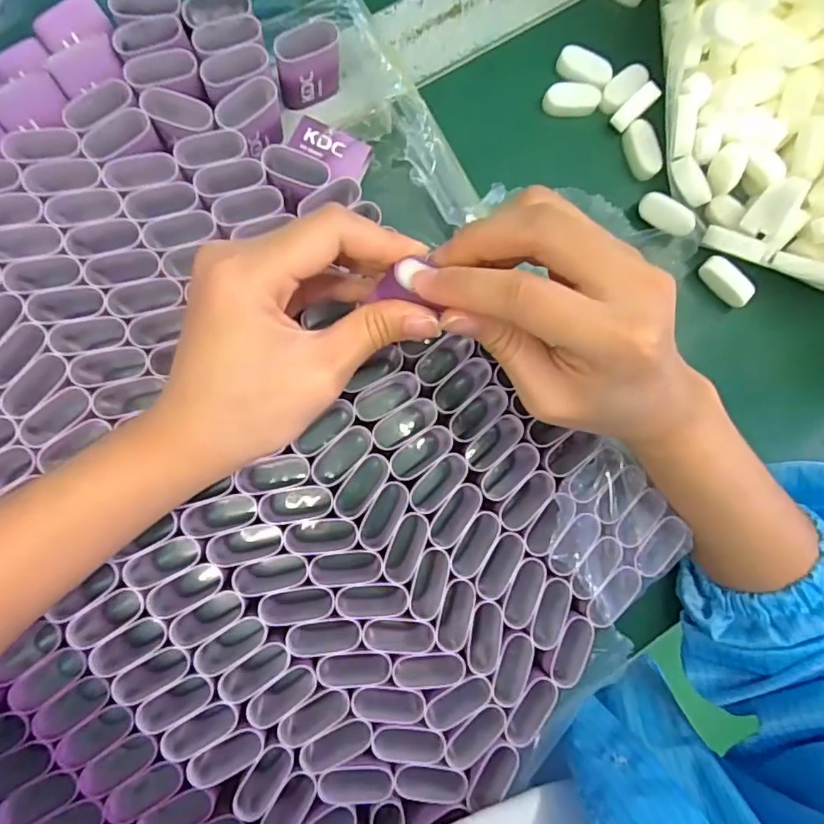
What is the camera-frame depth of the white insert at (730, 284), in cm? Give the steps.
Edge pixels: (705, 260), (748, 303)
Real span across the line of sight ≈ 3.6 cm
Span in pixels = √((748 - 705)² + (303 - 260)²) = 61 px
Focal length ≈ 560 px
Depth = focal length × real span / span in pixels = 560 × 3.6 / 61 = 33.0 cm
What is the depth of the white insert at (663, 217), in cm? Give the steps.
Edge pixels: (640, 200), (693, 231)
Real span across the line of sight ≈ 3.6 cm
Span in pixels = √((693 - 640)² + (231 - 200)²) = 61 px
Depth = focal length × real span / span in pixels = 560 × 3.6 / 61 = 33.0 cm
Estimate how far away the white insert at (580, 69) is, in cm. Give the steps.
Edge pixels: (556, 59), (613, 73)
Real span across the line of sight ≈ 3.5 cm
Span in pixels = √((613 - 556)² + (73 - 59)²) = 59 px
Depth = focal length × real span / span in pixels = 560 × 3.5 / 59 = 33.2 cm
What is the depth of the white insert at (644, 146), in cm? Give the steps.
Edge pixels: (632, 122), (651, 179)
Real span across the line of sight ≈ 3.6 cm
Span in pixels = √((651 - 632)² + (179 - 122)²) = 60 px
Depth = focal length × real span / span in pixels = 560 × 3.6 / 60 = 33.6 cm
